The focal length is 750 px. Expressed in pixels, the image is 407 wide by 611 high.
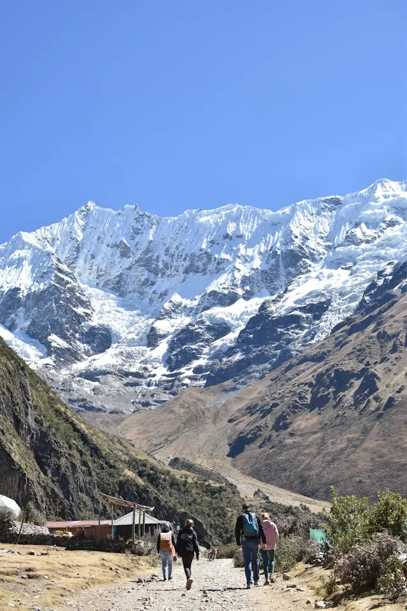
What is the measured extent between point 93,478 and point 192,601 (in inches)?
2101

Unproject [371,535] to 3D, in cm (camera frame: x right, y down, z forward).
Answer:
(437, 597, 1955)

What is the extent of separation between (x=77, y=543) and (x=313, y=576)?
521 inches

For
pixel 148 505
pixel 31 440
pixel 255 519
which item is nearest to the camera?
pixel 255 519

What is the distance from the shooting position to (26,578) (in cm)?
1942

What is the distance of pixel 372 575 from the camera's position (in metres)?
16.5

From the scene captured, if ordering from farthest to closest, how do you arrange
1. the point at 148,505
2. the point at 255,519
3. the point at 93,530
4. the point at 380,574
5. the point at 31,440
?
the point at 148,505 → the point at 31,440 → the point at 93,530 → the point at 255,519 → the point at 380,574

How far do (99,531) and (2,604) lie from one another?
31492 mm

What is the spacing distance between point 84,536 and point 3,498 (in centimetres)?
731

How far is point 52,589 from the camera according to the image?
61.7 ft

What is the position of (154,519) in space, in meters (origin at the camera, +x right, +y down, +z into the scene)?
(-3.66, 15.83, 55.81)

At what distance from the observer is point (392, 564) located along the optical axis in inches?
627

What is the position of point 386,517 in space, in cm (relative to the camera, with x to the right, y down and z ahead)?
(512, 590, 2098)

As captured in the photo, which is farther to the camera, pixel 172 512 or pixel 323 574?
pixel 172 512

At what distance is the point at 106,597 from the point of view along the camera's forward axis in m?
18.9

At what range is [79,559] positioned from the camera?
86.2ft

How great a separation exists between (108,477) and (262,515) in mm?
52558

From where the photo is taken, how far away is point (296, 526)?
44688mm

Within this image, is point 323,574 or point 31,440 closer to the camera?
point 323,574

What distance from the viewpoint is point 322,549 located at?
1150 inches

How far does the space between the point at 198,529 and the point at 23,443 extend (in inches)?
1054

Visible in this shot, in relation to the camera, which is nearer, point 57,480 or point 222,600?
point 222,600

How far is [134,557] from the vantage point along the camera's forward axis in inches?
1260
